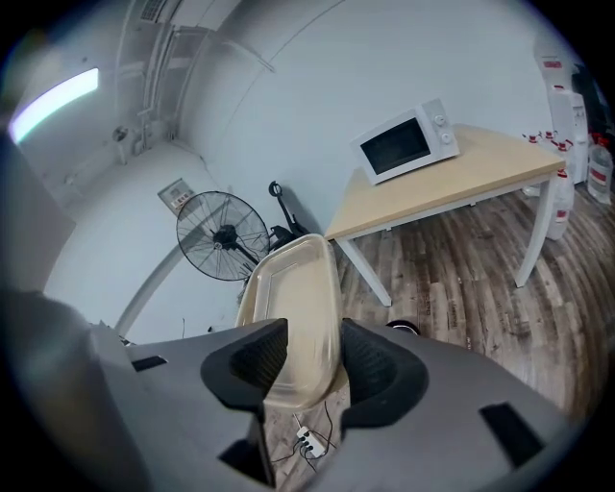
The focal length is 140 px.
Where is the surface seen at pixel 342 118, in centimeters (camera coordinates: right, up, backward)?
(33.6, 132.0, -116.2)

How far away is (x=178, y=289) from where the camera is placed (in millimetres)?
1822

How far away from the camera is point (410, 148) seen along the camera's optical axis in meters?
0.506

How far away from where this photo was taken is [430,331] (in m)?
0.720

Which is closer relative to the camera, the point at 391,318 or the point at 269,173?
the point at 391,318

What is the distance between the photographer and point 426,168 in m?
0.529

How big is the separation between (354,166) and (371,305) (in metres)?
1.445

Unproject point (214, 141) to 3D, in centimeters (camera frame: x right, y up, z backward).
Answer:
(-149.5, 173.7, -179.3)

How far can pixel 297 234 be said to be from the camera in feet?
6.383

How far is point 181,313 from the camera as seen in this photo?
176.7 centimetres

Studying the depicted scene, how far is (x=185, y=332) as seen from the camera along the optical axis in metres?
1.730

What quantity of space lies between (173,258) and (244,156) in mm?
1922

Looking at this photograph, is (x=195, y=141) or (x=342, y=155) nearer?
(x=342, y=155)

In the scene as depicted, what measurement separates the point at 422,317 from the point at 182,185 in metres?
3.545

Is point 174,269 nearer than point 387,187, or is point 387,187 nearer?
point 387,187

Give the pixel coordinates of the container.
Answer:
(294, 293)

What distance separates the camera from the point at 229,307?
2329mm

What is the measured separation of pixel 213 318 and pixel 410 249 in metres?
2.959
